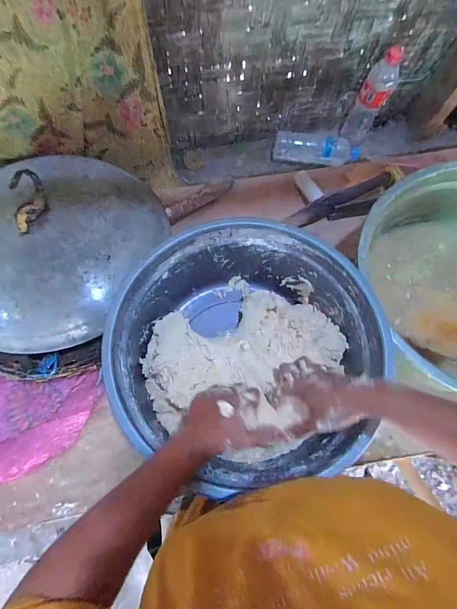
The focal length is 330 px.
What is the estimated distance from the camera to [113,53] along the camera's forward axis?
59.6cm

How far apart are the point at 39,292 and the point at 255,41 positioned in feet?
2.233

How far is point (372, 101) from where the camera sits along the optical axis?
0.841 metres

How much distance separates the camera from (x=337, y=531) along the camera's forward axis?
262mm

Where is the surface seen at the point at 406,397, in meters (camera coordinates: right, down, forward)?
(0.201, 0.106, 0.389)

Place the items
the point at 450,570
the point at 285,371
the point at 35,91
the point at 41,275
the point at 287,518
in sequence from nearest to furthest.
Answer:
1. the point at 450,570
2. the point at 287,518
3. the point at 285,371
4. the point at 41,275
5. the point at 35,91

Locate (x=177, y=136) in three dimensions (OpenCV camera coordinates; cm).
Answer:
(-13.7, -44.3, 88.6)

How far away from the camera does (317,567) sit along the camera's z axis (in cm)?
23.8

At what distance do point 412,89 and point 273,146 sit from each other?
14.93 inches

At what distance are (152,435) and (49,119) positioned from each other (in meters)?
0.637

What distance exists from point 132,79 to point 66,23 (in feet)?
0.433

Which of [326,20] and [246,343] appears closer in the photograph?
[246,343]

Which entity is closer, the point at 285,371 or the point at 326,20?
the point at 285,371

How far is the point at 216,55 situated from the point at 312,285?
21.56 inches

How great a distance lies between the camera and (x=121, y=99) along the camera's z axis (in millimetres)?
659

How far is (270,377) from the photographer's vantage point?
51.8 centimetres

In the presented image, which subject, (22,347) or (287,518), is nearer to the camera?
(287,518)

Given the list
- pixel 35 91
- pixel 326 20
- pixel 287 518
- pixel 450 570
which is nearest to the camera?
pixel 450 570

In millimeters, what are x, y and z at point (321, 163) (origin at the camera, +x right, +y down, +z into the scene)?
(242, -369, 906)

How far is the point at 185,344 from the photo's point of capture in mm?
565

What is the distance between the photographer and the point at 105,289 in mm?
550

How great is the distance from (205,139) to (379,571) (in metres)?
0.965

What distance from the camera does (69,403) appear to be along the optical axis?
58.0 cm
